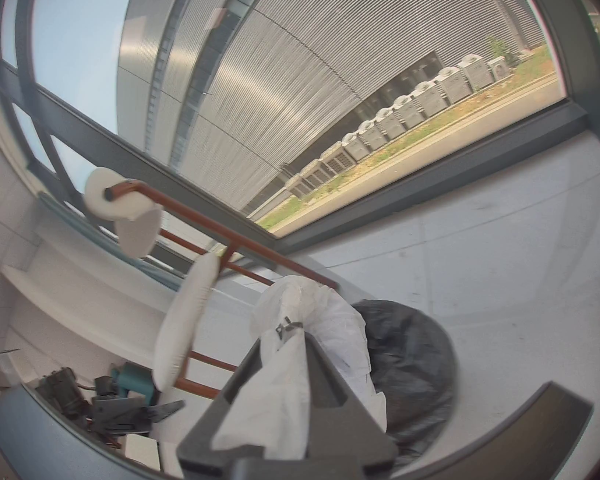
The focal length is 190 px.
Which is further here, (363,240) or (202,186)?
(202,186)

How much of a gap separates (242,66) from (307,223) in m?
0.694

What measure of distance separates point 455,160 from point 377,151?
0.783 ft

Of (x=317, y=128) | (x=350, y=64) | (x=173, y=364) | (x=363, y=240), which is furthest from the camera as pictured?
(x=363, y=240)

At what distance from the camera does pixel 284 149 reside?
2.143ft

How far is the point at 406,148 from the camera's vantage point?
0.496m

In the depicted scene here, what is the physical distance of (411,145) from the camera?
483mm

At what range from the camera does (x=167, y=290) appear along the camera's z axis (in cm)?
242.8

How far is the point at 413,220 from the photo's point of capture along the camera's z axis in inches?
21.52

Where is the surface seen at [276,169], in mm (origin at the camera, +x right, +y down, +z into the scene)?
(-96, -288, 750)

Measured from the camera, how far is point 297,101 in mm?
497

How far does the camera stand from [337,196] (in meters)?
0.725

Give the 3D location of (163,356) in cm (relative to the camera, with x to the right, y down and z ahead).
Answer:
(-27.7, 24.4, 29.9)

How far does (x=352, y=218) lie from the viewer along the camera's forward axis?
2.311ft

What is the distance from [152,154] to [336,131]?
2.883 ft

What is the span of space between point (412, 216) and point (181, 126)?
0.940 m

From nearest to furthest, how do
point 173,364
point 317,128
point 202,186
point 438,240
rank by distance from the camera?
point 173,364
point 438,240
point 317,128
point 202,186

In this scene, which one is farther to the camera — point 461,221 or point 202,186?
point 202,186

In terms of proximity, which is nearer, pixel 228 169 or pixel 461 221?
pixel 461 221

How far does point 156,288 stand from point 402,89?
10.686ft

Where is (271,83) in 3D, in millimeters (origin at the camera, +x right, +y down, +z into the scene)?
(-76, -457, 455)

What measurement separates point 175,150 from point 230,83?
43.7 centimetres

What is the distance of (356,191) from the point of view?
0.686m
